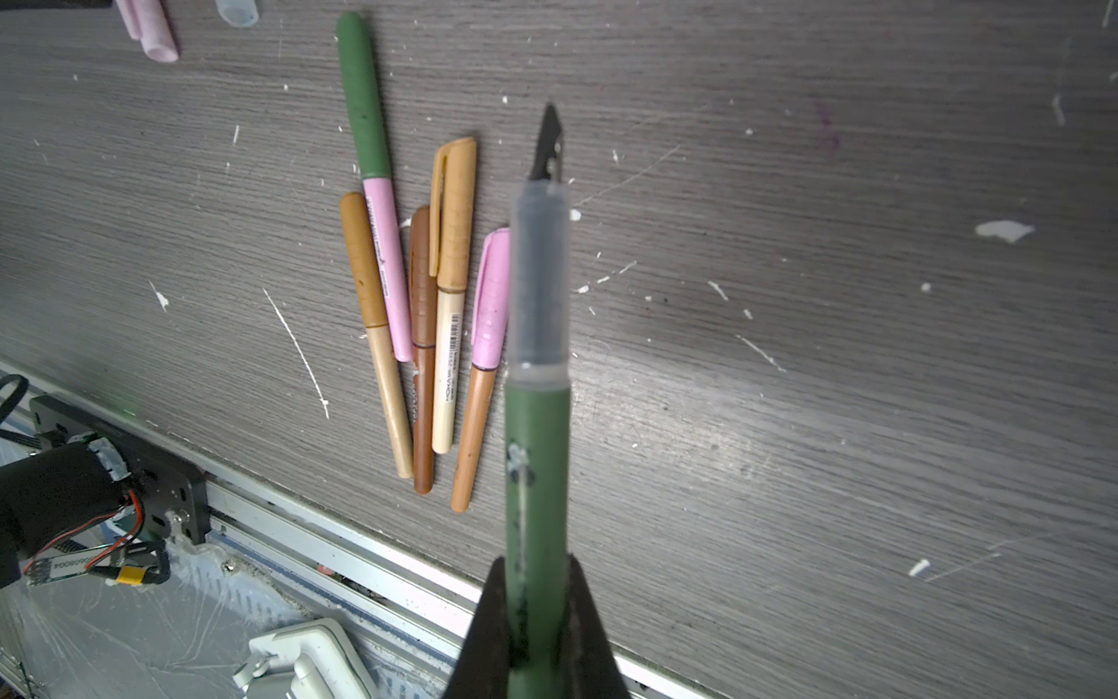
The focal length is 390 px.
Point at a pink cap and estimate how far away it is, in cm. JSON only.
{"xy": [491, 302], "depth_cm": 16.7}
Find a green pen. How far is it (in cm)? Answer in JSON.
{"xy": [533, 651], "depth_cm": 6.9}
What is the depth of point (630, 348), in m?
0.16
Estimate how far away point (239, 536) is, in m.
0.29
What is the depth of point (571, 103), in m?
0.15
